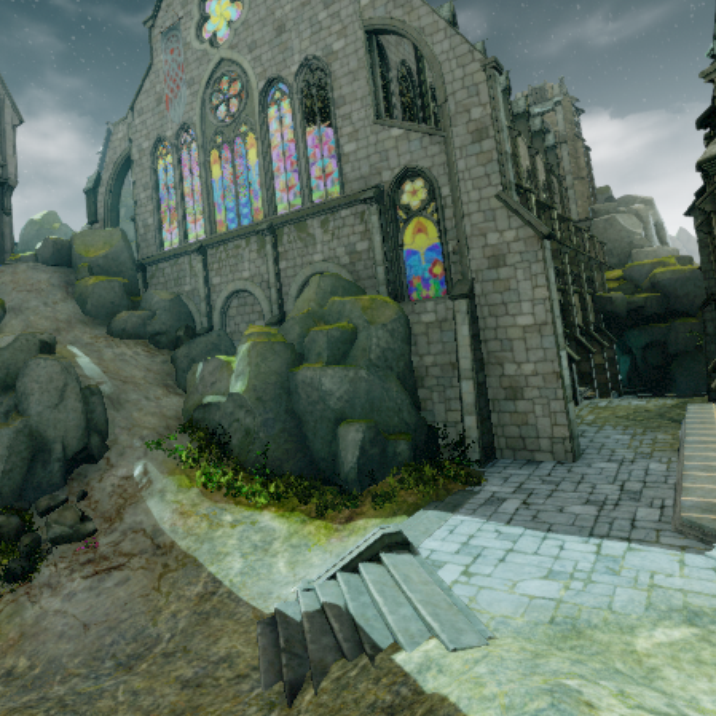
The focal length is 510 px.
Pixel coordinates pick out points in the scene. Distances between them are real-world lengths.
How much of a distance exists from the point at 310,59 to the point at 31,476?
20226mm

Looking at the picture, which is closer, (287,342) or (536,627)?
(536,627)

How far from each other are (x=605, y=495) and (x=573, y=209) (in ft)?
168

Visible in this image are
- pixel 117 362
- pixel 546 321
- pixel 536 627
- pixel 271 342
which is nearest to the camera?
pixel 536 627

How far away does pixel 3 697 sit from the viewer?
973 cm

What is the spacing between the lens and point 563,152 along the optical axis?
5811 cm

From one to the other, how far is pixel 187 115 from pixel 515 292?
66.5 feet

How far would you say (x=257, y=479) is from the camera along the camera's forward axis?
57.0 feet

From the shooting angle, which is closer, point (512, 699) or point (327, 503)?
point (512, 699)

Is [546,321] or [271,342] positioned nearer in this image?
[546,321]

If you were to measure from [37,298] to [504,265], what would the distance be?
21.6 meters

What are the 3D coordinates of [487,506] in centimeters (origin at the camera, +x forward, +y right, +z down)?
(1430, 328, 376)

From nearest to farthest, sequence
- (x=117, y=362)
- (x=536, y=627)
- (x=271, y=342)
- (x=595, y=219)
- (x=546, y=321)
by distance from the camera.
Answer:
(x=536, y=627) < (x=546, y=321) < (x=271, y=342) < (x=117, y=362) < (x=595, y=219)

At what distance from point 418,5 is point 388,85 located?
13.8ft

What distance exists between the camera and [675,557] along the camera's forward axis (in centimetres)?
1073

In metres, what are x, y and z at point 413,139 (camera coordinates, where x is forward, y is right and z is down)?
(19.74, 2.19, -8.73)

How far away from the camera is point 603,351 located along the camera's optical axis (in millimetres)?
39143

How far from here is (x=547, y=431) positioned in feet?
60.0

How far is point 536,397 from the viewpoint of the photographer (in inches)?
722

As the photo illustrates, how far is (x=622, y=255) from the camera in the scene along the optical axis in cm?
5557

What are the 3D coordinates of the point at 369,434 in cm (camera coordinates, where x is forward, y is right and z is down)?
(1660, 28, 232)

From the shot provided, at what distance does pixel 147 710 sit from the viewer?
879 cm

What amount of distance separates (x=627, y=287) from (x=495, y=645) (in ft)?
161
